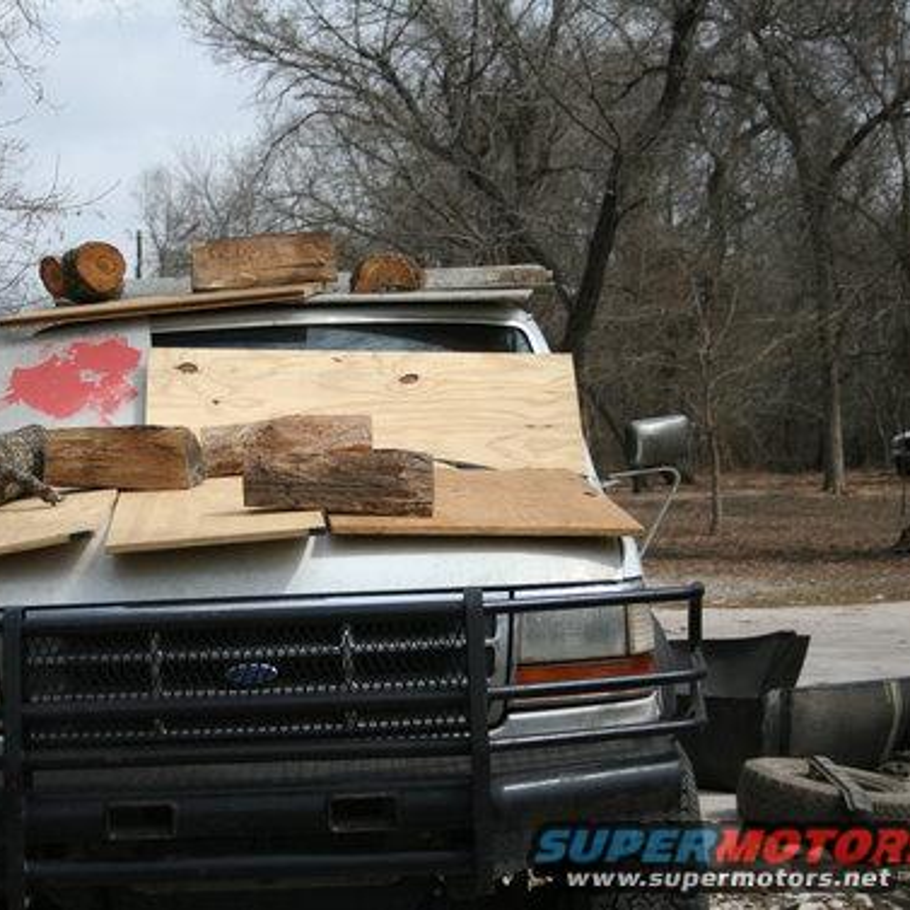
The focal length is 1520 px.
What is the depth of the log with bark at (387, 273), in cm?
582.0
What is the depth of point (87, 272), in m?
5.816
